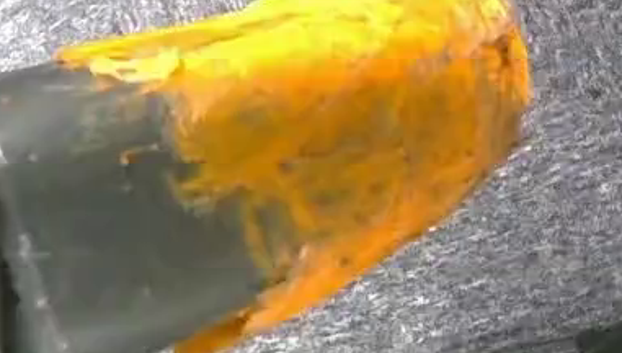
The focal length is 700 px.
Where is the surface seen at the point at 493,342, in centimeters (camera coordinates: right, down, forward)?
(15.2, 13.7, 59.3)

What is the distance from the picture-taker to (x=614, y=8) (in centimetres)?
54.4

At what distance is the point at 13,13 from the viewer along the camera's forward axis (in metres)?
0.894

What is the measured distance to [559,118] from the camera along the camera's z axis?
56.6 centimetres

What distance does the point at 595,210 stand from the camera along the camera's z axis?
55.3 centimetres

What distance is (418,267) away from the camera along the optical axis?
626 millimetres

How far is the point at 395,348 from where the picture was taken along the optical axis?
63.7 cm

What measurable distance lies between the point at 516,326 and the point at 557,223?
3.61 inches

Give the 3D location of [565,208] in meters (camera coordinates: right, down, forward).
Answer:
(0.205, 0.025, 0.564)

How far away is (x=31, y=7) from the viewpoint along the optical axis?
2.879 feet

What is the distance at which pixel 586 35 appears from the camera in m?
0.555

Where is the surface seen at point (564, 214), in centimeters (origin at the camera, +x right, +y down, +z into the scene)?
(20.4, 3.0, 56.5)

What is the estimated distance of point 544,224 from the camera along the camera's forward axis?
0.572 m
